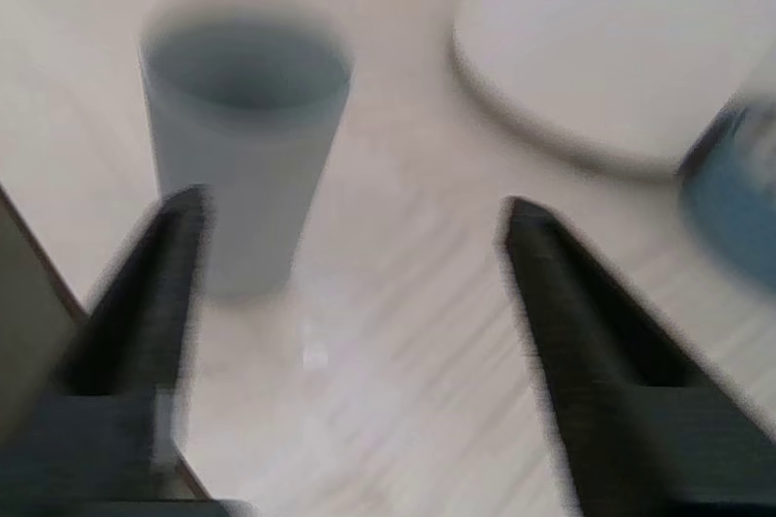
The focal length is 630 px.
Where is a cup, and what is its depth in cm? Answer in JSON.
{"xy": [246, 137], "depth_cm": 20.5}
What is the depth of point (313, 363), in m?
0.27
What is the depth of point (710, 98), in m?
0.34
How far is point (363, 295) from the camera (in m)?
0.30
